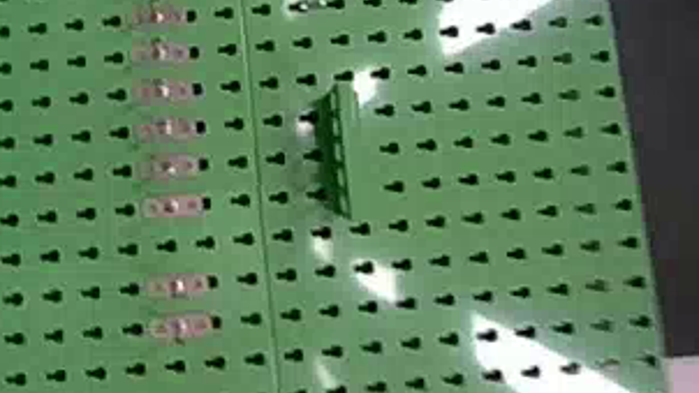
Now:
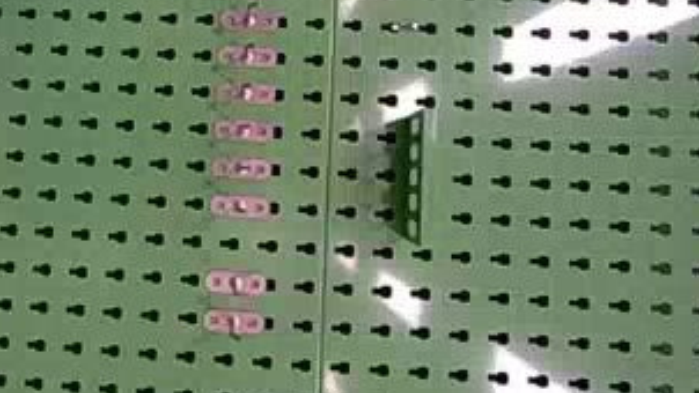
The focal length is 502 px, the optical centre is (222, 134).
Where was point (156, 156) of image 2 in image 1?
[79, 167]
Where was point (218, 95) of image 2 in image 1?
[136, 97]
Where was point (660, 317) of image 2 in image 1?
[591, 256]
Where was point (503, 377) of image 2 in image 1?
[454, 338]
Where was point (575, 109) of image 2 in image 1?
[487, 66]
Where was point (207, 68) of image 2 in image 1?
[120, 70]
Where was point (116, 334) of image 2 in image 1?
[60, 358]
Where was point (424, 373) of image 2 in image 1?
[377, 347]
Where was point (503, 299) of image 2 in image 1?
[444, 262]
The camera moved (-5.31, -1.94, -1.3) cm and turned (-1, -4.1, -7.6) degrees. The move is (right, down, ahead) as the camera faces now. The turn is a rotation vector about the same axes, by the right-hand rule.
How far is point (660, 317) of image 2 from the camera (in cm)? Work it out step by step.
Match in image 1: (591, 256)
Lens distortion: too large to triangulate
Estimated depth ≈ 61.9 cm
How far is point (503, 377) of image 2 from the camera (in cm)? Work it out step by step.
Match in image 1: (454, 338)
Lens distortion: small
Without the rotation = (454, 338) rotated by (1, 4.1, 7.6) degrees = (467, 367)
Shift in x = 467 − 503 = -36 px
Pixels from centre = 467 − 222 = 245 px
Depth = (focal length × move right − pixels from centre × move ahead) ÷ shift = (502 × (-5.31) − 245 × (-1.3)) ÷ (-36) = (-2665.62 − (-318.5)) ÷ (-36) = -2347.12 ÷ (-36) = 65.2 cm
